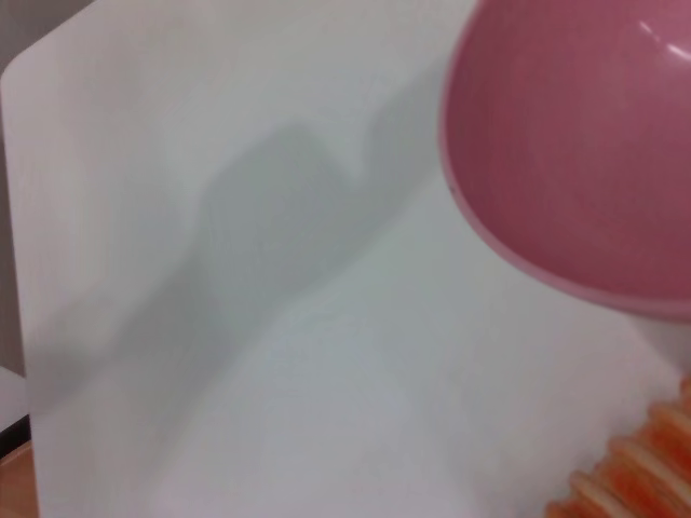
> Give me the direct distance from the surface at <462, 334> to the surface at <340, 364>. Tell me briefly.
~0.05 metres
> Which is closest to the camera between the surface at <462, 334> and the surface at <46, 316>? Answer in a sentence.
The surface at <462, 334> is the nearer one.
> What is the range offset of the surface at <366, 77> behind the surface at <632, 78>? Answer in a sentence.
It's 0.10 metres deeper.
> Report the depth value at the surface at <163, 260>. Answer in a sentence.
That's 0.36 metres.
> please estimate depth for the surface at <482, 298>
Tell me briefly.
Depth: 0.27 metres.
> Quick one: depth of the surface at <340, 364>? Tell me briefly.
0.28 metres from the camera.
